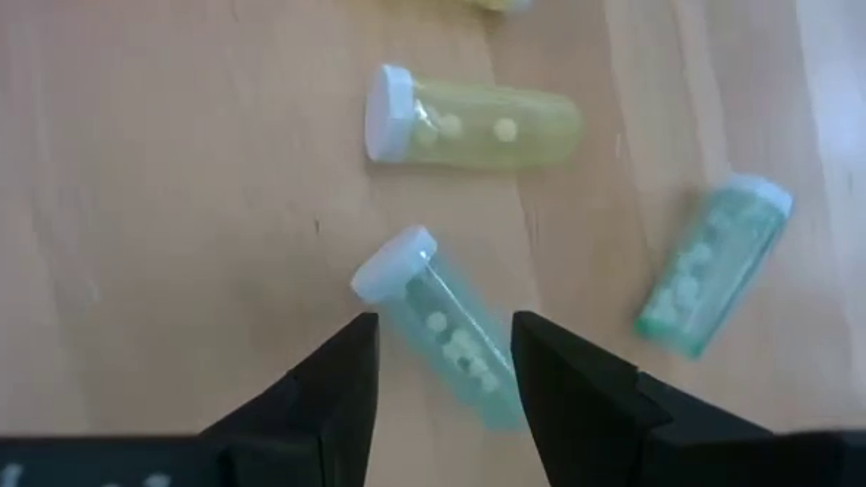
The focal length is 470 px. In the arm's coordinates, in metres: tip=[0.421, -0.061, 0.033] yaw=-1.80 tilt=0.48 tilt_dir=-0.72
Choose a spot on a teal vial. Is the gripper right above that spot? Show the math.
Teal vial: at (444, 332)
Spot straight below the gripper: (423, 332)
Error right in the picture ≈ 0.006 m
Error up in the picture ≈ 0.000 m
Picture right, in the arm's axes = (cos(yaw), sin(yaw)) = (cos(-1.80), sin(-1.80)) = (-0.227, -0.974)
Picture up, in the arm's axes = (-sin(yaw), cos(yaw)) = (0.974, -0.227)
Move = error right × picture right + error up × picture up = 0.006 × (-0.227, -0.974) + 0.000 × (0.974, -0.227) = (-0.001, -0.006) m
Goal = tip + move = (0.421, -0.061) + (-0.001, -0.006) = (0.420, -0.067) m
Length of the move = √((-0.001)² + (-0.006)²) = 0.006 m
Lined up (within 0.02 m)? 0.006 < 0.02, so yes
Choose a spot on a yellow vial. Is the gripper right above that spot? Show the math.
Yellow vial: at (473, 122)
Spot straight below the gripper: (423, 332)
Error right in the picture ≈ 0.015 m
Error up in the picture ≈ 0.060 m
Picture right, in the arm's axes = (cos(yaw), sin(yaw)) = (cos(-1.80), sin(-1.80)) = (-0.227, -0.974)
Picture up, in the arm's axes = (-sin(yaw), cos(yaw)) = (0.974, -0.227)
Move = error right × picture right + error up × picture up = 0.015 × (-0.227, -0.974) + 0.060 × (0.974, -0.227) = (0.055, -0.028) m
Goal = tip + move = (0.421, -0.061) + (0.055, -0.028) = (0.476, -0.089) m
Length of the move = √(0.055² + (-0.028)²) = 0.062 m
Lined up (within 0.02 m)? 0.062 ≥ 0.02, so no
